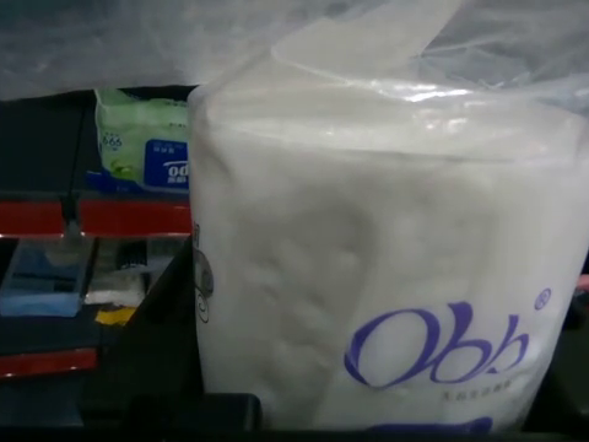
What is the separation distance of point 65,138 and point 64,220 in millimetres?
94

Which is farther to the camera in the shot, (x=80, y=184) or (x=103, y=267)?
(x=103, y=267)

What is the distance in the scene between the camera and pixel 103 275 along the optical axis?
0.732 metres

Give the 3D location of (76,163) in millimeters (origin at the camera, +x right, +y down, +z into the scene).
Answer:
(-220, -58, 419)

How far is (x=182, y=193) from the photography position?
40.0 cm

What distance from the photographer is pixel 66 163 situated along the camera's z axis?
1.363 ft

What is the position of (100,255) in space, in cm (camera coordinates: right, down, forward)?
(-35.2, 6.4, 75.1)

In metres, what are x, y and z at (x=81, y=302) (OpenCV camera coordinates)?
(-0.364, 0.141, 0.708)

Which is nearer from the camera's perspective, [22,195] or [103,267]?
[22,195]

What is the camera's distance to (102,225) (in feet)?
1.336

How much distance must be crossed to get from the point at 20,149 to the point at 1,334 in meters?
0.418

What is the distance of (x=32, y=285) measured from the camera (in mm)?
692

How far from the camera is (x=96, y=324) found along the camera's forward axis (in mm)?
719

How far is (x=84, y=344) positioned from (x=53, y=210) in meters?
0.397

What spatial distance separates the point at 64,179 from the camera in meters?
0.403

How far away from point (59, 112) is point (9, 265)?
41.2cm

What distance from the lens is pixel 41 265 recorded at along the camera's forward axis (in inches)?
28.05

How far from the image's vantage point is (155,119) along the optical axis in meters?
0.347

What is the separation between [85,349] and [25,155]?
1.358ft

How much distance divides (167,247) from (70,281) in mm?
168

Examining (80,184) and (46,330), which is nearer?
(80,184)
